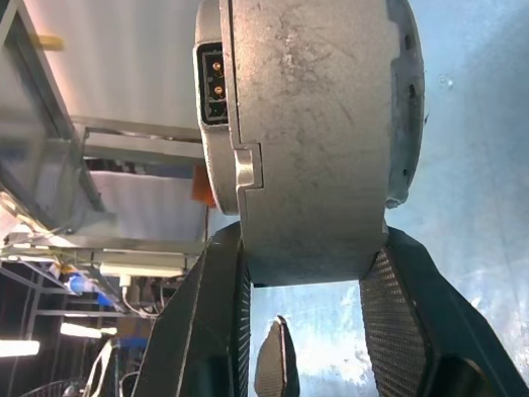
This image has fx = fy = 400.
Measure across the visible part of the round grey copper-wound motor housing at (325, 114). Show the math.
Real size ≈ 4.7 cm
Opposite edges: (198, 114), (422, 114)
Size in pixels = 422 - 198 = 224 px
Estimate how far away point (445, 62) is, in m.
0.20
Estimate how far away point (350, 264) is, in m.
0.08
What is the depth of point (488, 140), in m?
0.16
